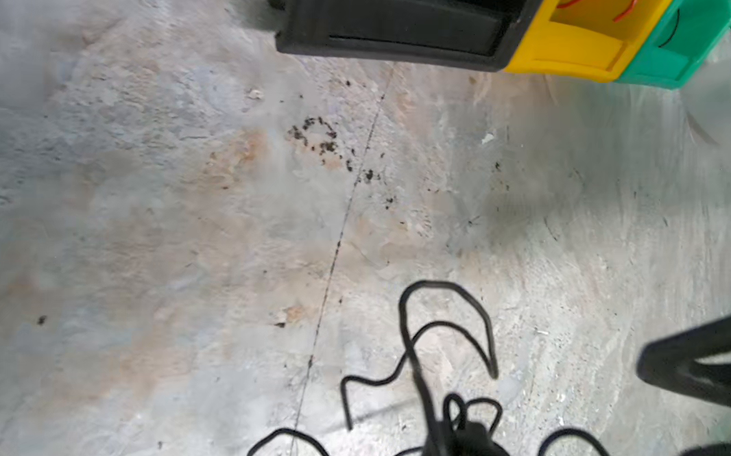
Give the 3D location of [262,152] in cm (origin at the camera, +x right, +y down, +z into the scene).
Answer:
(-3.8, -2.8, 18.9)

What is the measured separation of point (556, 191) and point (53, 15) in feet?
0.86

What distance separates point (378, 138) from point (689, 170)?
38.3cm

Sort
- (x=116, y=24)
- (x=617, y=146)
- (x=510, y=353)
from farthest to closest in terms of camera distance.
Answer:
(x=617, y=146)
(x=510, y=353)
(x=116, y=24)

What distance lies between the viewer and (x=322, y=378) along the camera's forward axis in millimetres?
199

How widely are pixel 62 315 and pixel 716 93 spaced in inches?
20.57

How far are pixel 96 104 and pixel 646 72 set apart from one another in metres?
0.33

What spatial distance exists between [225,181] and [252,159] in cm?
1.3

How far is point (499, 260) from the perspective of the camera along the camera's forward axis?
0.847 ft

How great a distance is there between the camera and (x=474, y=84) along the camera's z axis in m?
0.26

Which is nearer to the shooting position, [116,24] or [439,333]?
[116,24]

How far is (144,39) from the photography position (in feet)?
0.56

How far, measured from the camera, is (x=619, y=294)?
1.075 feet

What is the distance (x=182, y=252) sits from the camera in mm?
173

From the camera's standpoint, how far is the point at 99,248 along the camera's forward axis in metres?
0.16

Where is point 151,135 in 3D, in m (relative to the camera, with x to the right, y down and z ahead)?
(-0.070, -0.030, 0.170)

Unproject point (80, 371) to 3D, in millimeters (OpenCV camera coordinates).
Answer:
(-81, 38, 159)

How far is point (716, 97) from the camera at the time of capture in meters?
0.40

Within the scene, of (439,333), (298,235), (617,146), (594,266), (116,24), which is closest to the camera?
(116,24)

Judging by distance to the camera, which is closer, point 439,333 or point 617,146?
point 439,333

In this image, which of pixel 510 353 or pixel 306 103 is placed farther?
pixel 510 353

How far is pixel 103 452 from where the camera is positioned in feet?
0.53

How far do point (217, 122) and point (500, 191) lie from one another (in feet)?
0.52
